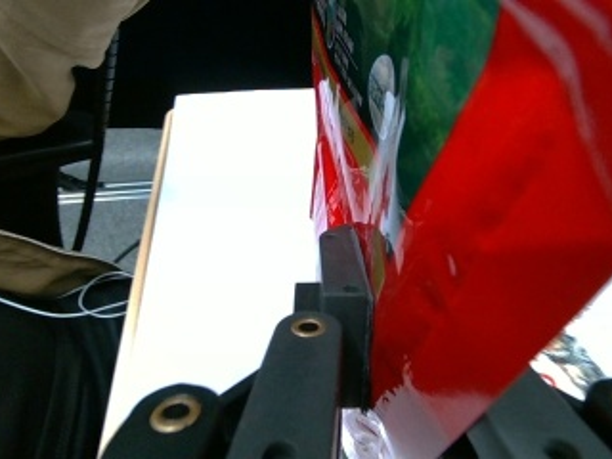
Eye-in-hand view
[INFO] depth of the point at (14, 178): 0.428 meters
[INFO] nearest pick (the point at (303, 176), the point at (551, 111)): the point at (551, 111)
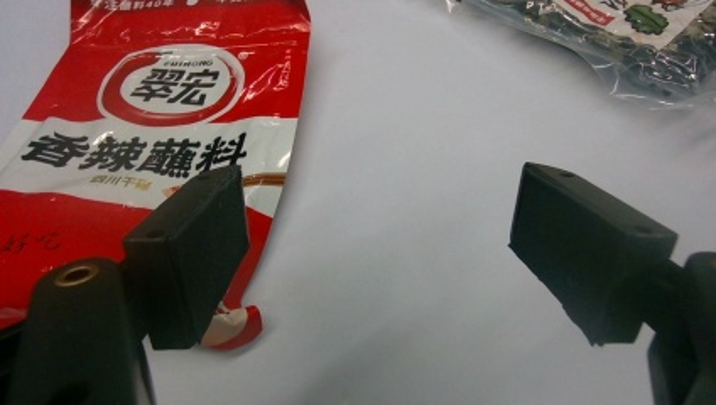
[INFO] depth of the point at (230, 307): 0.142 meters
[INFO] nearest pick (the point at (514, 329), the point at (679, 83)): the point at (514, 329)
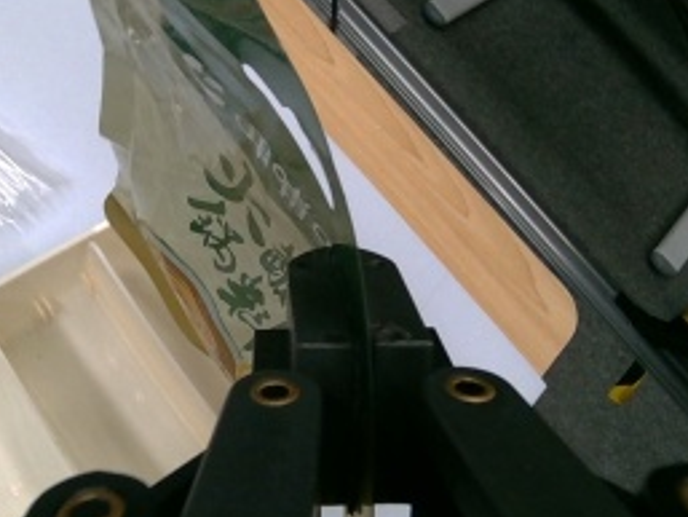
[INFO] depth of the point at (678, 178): 1.512 meters
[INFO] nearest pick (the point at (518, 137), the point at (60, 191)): the point at (60, 191)
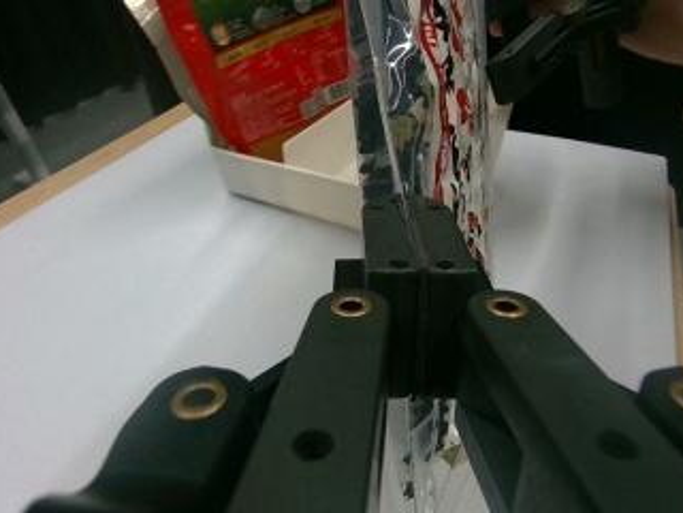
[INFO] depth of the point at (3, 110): 1.531 meters
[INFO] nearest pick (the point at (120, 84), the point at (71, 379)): the point at (71, 379)
